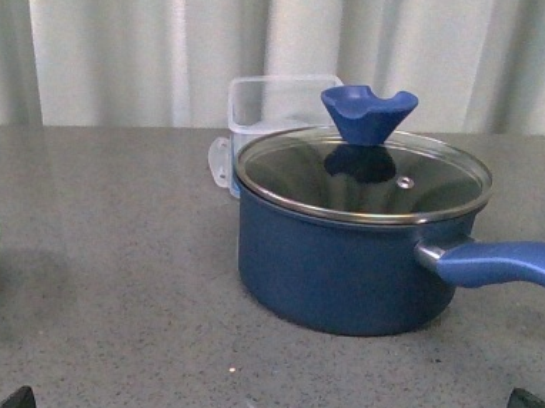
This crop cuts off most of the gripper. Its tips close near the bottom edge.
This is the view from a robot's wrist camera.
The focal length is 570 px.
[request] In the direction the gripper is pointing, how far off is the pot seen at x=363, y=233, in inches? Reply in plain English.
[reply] Looking down the gripper's axis, the fingertips are behind the pot seen at x=363, y=233 by 8.6 inches.
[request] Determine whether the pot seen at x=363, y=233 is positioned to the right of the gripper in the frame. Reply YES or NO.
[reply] YES
